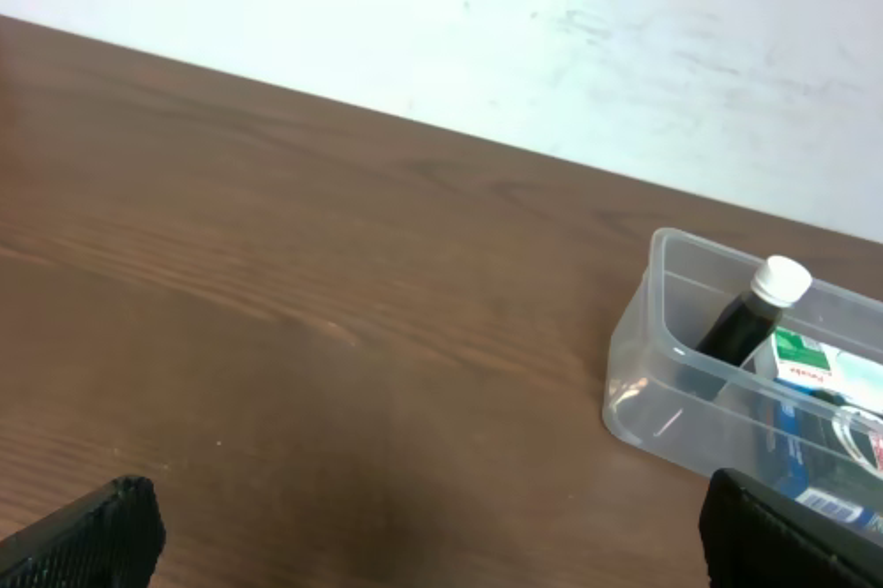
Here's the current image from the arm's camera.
Q: Give me the direct distance from the barcode at x=850, y=511 to the white cap at x=784, y=281. Round it.
A: Around 6 inches
Q: In this image, is the white cap narrower than 0.5 inches? Answer yes or no.
A: No
